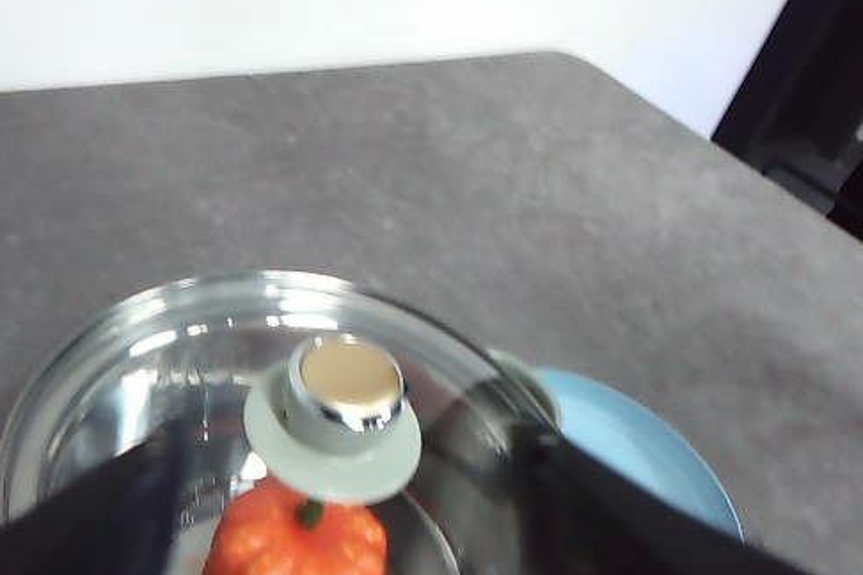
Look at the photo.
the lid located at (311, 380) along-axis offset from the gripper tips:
5.7 in.
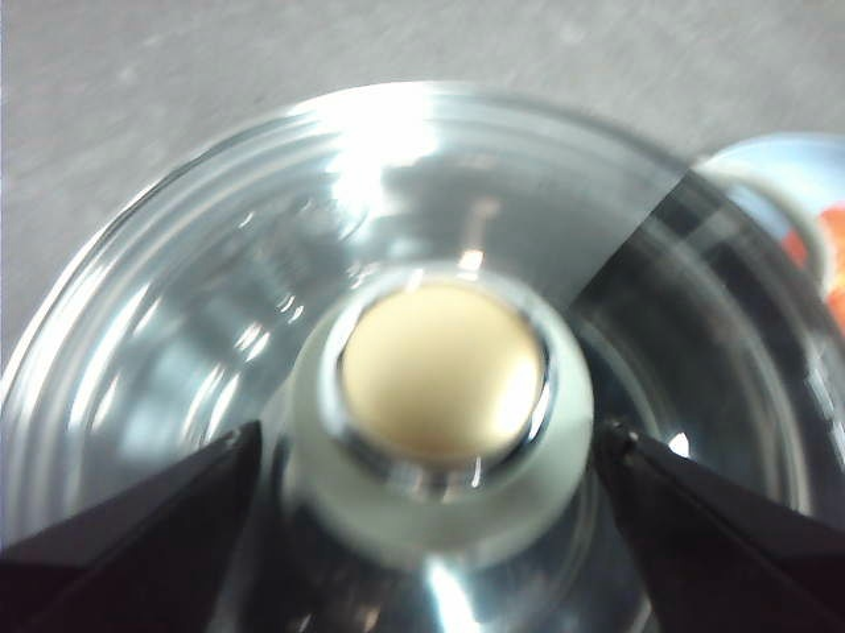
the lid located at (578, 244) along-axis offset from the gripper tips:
4.0 in.
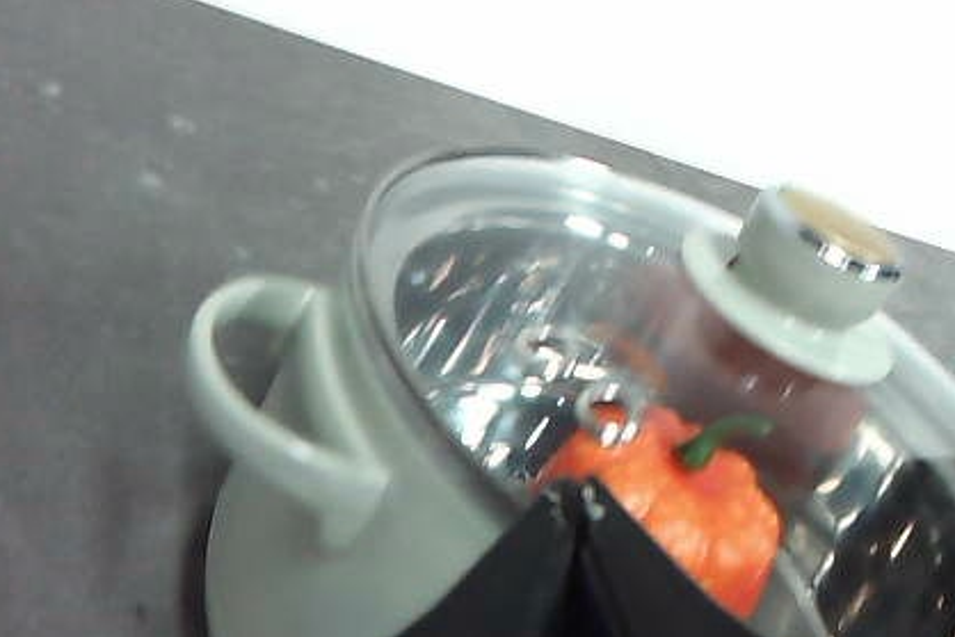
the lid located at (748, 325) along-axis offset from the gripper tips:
5.7 in.
